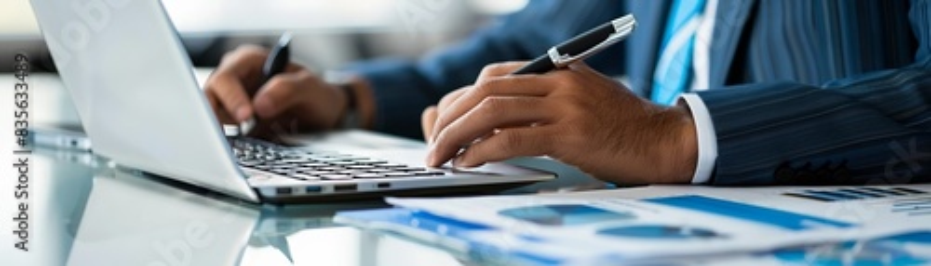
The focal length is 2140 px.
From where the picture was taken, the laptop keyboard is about 1.30m away.
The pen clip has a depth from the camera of 1.24m.
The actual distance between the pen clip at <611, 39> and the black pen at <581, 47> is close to 0.02m.
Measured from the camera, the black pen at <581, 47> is 1.24m away.
